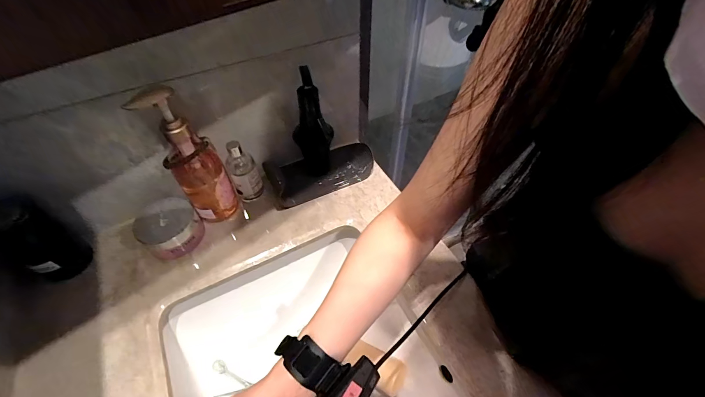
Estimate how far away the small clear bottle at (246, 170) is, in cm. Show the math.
Opposite edges: (230, 141), (256, 199)
Actual size: about 10.4 cm
Apparent size = sqrt((256 - 230)^2 + (199 - 141)^2) = 64 px
Focal length: about 320 px
Depth = focal length * actual size / apparent size = 320 * 10.4 / 64 = 52.0 cm
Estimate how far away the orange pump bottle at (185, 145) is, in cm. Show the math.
Opposite edges: (141, 89), (232, 216)
Actual size: about 22.9 cm
Apparent size = sqrt((232 - 141)^2 + (216 - 89)^2) = 156 px
Depth = focal length * actual size / apparent size = 320 * 22.9 / 156 = 47.0 cm
